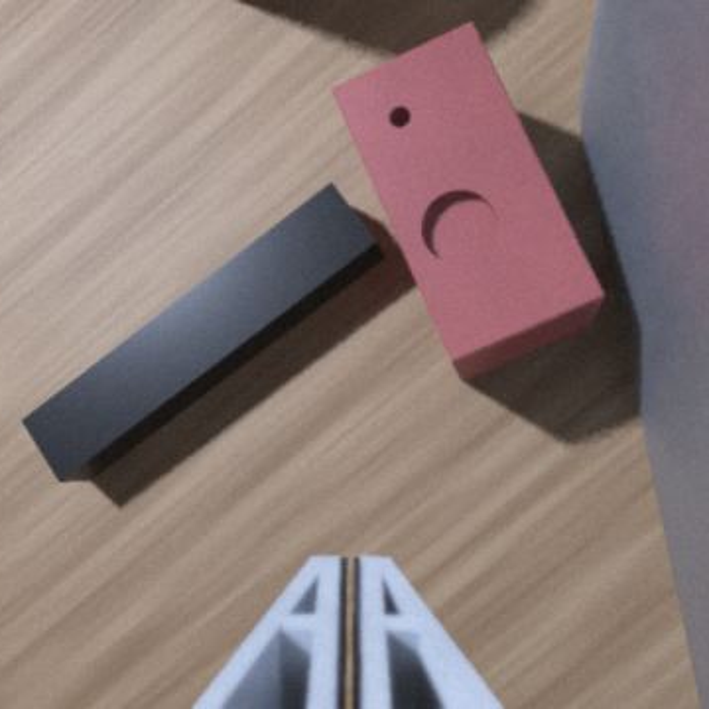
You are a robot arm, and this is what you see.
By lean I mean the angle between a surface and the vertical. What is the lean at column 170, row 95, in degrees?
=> 90 deg
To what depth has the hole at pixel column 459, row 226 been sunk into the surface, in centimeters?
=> 0.4 cm
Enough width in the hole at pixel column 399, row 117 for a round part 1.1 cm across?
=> Nope
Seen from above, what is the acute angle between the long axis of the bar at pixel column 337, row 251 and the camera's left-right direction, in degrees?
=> 36 deg
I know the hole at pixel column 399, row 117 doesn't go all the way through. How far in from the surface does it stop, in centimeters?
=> 0.5 cm
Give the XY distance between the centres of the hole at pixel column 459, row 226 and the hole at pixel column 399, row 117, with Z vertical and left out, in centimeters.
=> 3.1 cm
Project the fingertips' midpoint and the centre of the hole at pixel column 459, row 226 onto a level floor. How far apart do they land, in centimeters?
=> 7.5 cm
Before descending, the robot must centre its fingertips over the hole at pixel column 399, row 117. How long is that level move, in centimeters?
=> 10.2 cm
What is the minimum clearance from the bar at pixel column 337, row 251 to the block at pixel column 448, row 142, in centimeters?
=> 0.5 cm
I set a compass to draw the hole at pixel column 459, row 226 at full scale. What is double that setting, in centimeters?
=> 1.8 cm
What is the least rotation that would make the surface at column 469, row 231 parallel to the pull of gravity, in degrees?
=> 90 deg
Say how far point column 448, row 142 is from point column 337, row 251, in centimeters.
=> 4.5 cm
